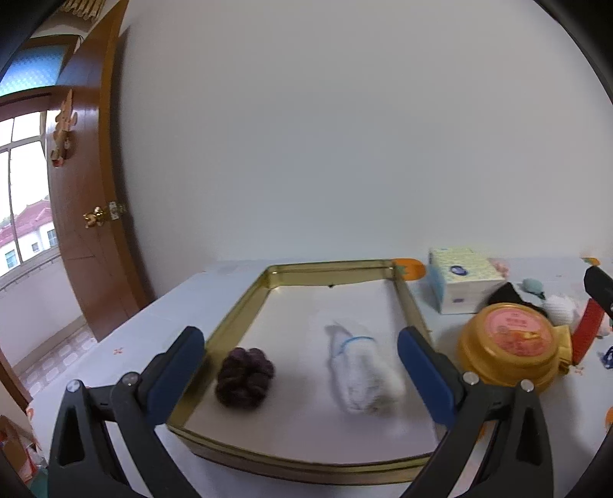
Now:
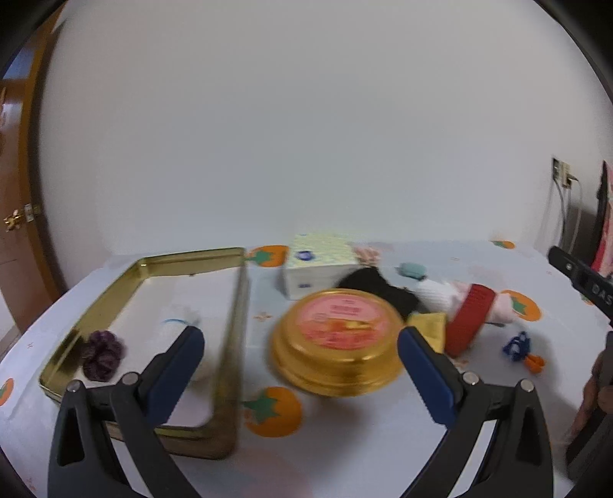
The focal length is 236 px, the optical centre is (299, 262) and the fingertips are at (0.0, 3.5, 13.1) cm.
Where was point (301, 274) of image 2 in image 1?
[458, 289]
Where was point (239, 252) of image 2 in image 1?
[381, 264]
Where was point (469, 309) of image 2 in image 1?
[587, 322]
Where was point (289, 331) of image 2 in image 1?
[484, 343]
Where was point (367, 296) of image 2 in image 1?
[526, 309]
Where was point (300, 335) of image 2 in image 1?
[496, 346]
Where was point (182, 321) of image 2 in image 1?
[369, 337]
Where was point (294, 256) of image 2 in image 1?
[448, 270]
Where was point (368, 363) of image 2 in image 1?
[544, 367]
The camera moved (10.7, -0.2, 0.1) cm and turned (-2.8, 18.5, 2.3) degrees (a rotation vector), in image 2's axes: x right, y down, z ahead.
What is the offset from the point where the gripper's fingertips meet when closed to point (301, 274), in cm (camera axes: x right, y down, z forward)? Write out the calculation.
Same point in image 1: (458, 289)
Lens distortion: too large to triangulate
Depth ≈ 29.1 cm
Right of the camera = (x − centre x) × depth / focal length = (301 − 299) × 29.1 / 236 = 0.2 cm
Down from the camera = (y − centre y) × depth / focal length = (274 − 262) × 29.1 / 236 = 1.5 cm
From the fingertips = (right, down, depth) − fingertips = (0.2, 1.5, 29.1) − (0.0, 3.5, 13.1) = (0.2, -2.0, 16.0) cm
Is that point where the fingertips would close? no
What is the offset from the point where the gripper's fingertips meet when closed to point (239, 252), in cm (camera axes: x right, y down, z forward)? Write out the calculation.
Same point in image 1: (381, 264)
Lens distortion: too large to triangulate
Depth ≈ 34.3 cm
Right of the camera ≈ -8.9 cm
Down from the camera ≈ -1.5 cm
From the fingertips = (right, down, depth) − fingertips = (-8.9, -1.5, 34.3) − (0.0, 3.5, 13.1) = (-8.9, -5.0, 21.2) cm
Is that point where the fingertips would close? no
